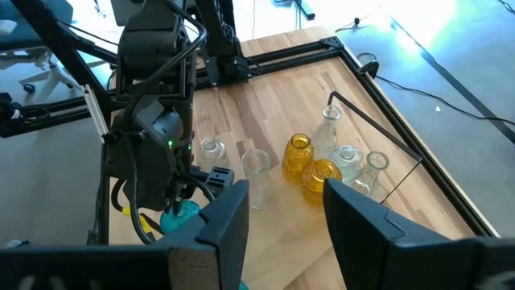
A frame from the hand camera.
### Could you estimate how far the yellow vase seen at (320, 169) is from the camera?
~0.467 meters.

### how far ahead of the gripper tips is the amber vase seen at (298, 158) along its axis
~0.357 meters.

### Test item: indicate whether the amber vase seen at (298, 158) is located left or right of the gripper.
Right.

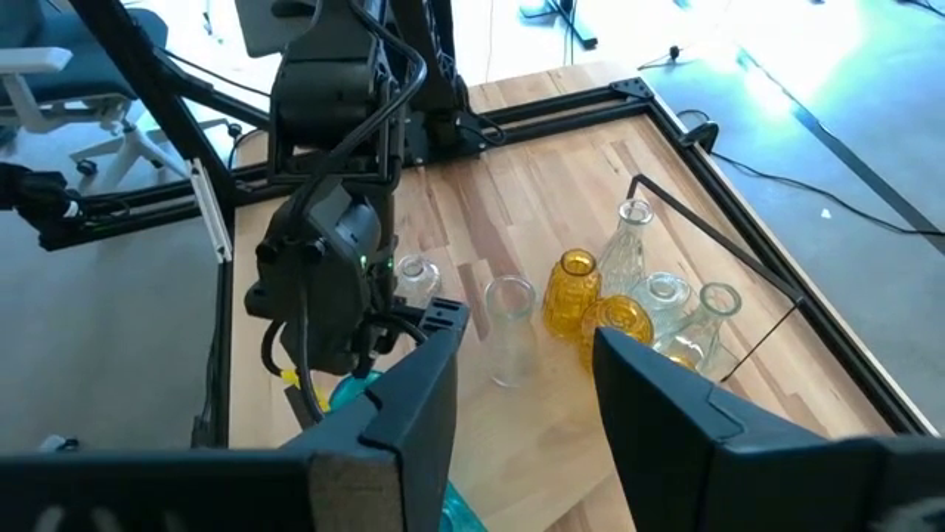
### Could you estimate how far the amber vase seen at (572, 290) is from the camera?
~0.498 meters.

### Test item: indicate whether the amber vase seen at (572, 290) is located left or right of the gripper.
Right.

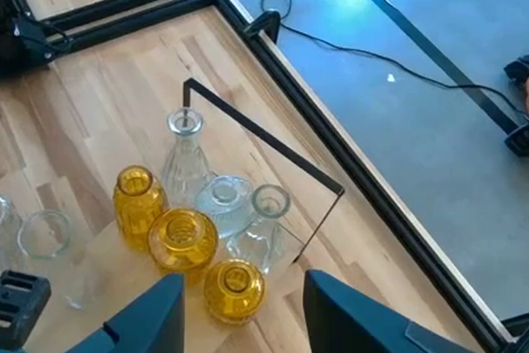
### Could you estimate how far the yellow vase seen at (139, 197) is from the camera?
~0.422 meters.

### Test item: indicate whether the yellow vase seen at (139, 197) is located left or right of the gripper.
Left.

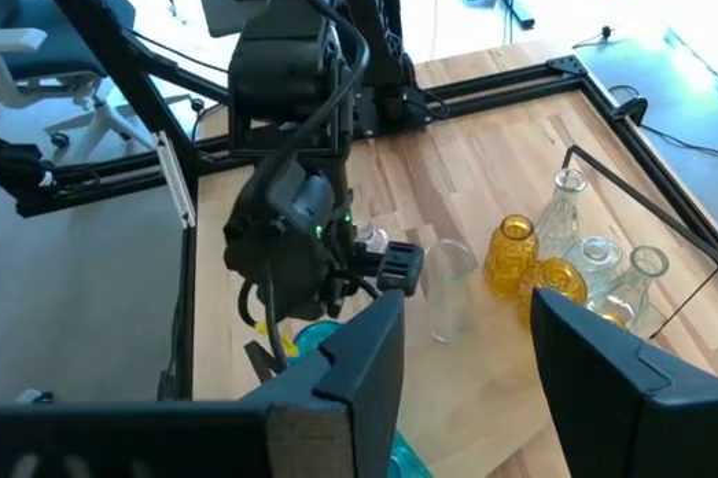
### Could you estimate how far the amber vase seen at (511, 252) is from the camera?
~0.498 meters.

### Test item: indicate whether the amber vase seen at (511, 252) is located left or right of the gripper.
Right.

